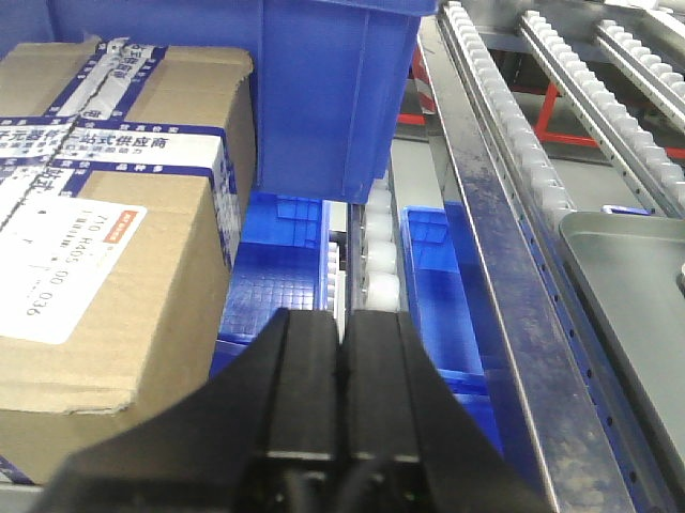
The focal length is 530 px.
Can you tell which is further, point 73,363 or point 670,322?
point 670,322

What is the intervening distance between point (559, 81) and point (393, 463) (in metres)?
0.81

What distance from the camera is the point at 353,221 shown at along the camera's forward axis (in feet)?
1.46

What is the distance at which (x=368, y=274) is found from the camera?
1.359 feet

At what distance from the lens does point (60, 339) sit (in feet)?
0.62

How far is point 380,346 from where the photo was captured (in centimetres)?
10.1

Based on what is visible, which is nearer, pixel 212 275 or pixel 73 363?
pixel 73 363

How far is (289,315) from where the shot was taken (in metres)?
0.11

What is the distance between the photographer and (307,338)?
0.347 ft

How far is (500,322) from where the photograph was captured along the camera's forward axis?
317mm

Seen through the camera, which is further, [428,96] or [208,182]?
[428,96]

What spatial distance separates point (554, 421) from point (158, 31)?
330mm

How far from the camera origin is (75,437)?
0.19 m

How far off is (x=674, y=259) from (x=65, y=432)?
438 mm

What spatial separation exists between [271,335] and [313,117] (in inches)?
11.29

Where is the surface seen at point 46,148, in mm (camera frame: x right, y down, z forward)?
(-144, -43, 271)

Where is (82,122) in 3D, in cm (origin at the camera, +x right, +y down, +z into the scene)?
(-13.3, -5.9, 28.6)

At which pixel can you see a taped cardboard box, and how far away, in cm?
[108, 246], 22.5 cm
